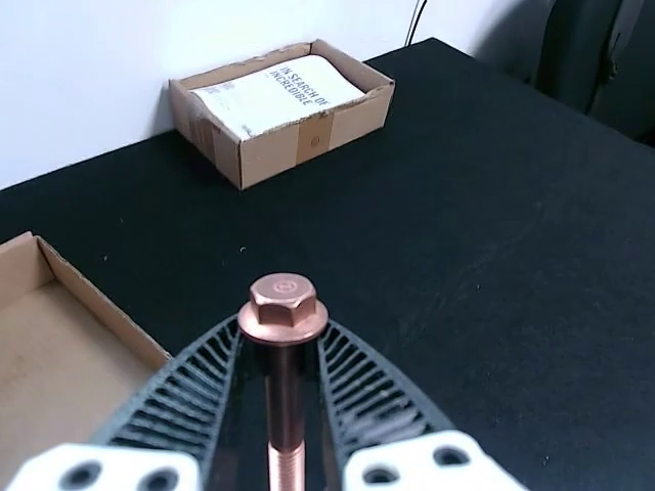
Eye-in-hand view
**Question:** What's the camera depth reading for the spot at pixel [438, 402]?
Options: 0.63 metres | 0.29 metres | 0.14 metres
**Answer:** 0.29 metres

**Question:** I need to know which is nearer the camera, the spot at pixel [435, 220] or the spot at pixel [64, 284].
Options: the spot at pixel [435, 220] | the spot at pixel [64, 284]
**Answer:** the spot at pixel [64, 284]

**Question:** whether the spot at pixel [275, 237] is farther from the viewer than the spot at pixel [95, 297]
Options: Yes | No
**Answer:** Yes

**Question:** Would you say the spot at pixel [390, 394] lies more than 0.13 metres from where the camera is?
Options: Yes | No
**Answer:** No

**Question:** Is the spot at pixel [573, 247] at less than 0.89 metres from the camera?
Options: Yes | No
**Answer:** Yes

